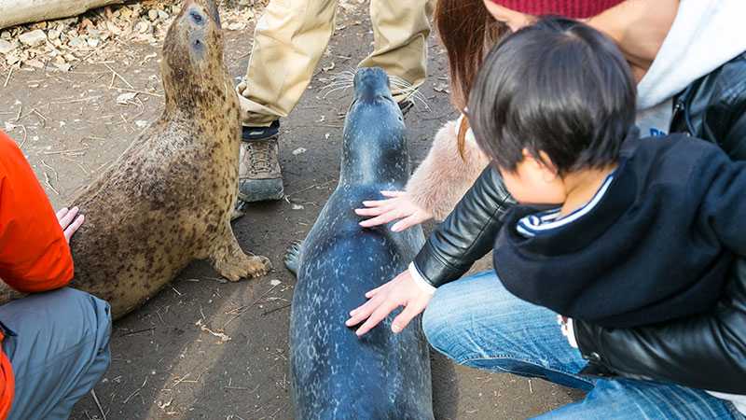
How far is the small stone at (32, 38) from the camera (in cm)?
598.8
